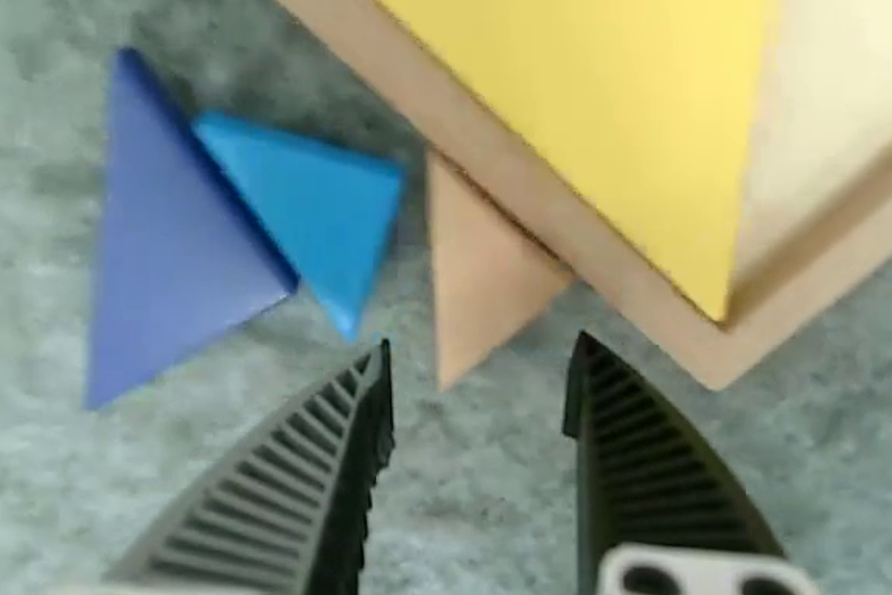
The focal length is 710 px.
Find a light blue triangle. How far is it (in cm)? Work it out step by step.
Pixel: (325, 201)
Edge pixels: (269, 233), (375, 157)
Apparent size = sqrt((375 - 269)**2 + (233 - 157)**2) = 130 px
True size ~ 2.1 cm
Distance = focal length * true size / apparent size = 710 * 2.1 / 130 = 11.5 cm
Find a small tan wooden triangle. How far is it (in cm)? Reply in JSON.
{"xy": [498, 278], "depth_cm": 12.2}
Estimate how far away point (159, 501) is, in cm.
14.7
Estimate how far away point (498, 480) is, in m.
0.148
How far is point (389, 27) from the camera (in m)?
0.101
